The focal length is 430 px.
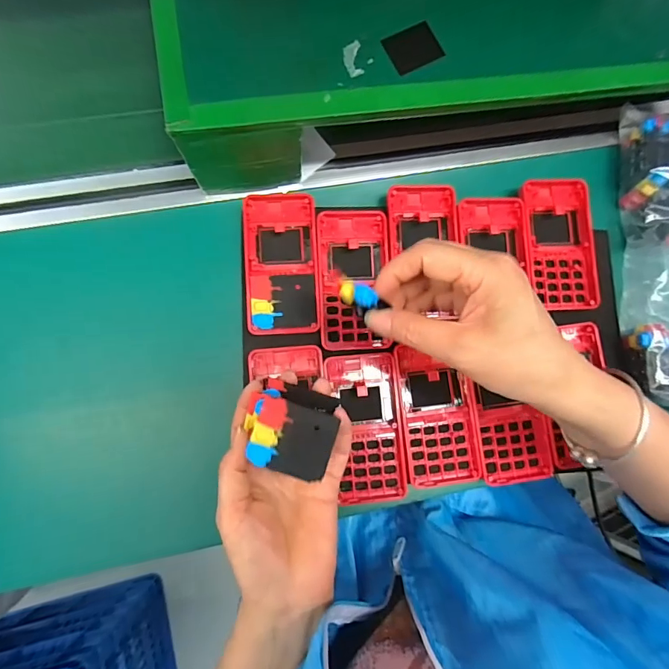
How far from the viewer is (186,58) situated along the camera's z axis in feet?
0.98

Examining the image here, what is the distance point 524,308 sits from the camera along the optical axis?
0.23 m

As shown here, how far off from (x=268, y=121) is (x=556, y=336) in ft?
0.77

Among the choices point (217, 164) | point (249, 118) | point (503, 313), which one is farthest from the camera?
point (217, 164)

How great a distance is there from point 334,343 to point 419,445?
11.4 cm

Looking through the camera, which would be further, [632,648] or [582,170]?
[582,170]

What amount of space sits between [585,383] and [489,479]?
15.4 centimetres

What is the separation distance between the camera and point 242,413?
12.30 inches

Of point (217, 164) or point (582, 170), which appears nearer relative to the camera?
point (217, 164)

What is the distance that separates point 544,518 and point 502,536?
10.7 cm

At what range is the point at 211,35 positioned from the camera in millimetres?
303

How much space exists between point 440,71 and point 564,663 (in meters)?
0.38

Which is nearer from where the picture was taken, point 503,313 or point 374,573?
point 503,313

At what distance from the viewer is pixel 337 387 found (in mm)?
371

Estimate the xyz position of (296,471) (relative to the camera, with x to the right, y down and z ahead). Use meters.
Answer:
(-0.025, 0.090, 0.281)

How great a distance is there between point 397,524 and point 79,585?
103.9 cm

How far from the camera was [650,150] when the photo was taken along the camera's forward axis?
39.0cm

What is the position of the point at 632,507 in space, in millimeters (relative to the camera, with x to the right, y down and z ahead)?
(225, 131, 325)

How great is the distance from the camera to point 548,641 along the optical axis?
23.8cm

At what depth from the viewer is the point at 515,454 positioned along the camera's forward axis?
379mm

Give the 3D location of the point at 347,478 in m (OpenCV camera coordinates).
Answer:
(0.011, 0.121, 0.361)

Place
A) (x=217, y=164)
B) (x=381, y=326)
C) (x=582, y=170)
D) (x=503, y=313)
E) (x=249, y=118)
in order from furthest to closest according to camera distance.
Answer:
(x=582, y=170)
(x=217, y=164)
(x=249, y=118)
(x=381, y=326)
(x=503, y=313)

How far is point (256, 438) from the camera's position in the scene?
0.29m
